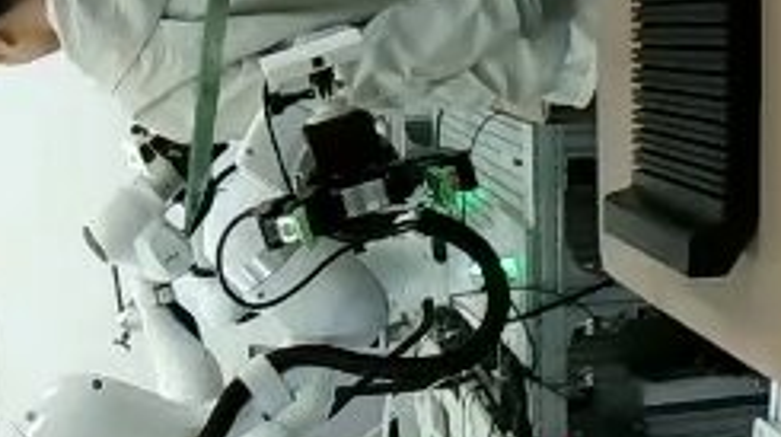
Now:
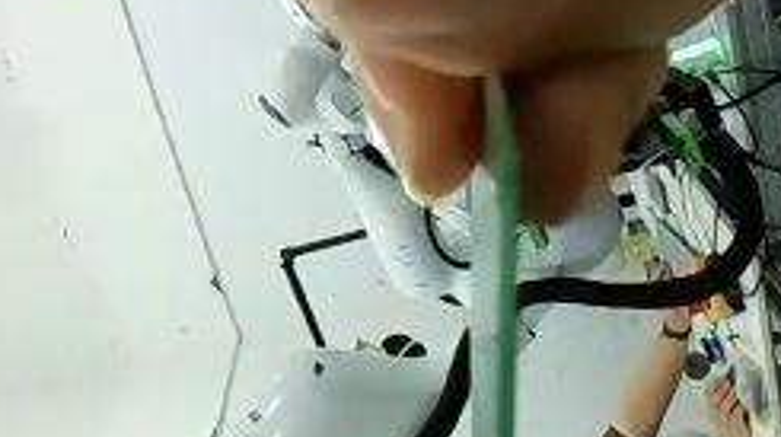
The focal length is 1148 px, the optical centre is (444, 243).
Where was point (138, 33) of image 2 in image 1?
out of view
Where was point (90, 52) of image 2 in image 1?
out of view
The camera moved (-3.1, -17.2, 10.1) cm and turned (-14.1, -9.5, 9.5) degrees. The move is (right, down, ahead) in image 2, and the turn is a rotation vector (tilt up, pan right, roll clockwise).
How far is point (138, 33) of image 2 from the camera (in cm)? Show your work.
In image 1: out of view, so can't triangulate
Depth by eye ~ 489.5 cm
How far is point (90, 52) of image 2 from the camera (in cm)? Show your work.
In image 1: out of view, so can't triangulate
Depth by eye ~ 486.0 cm
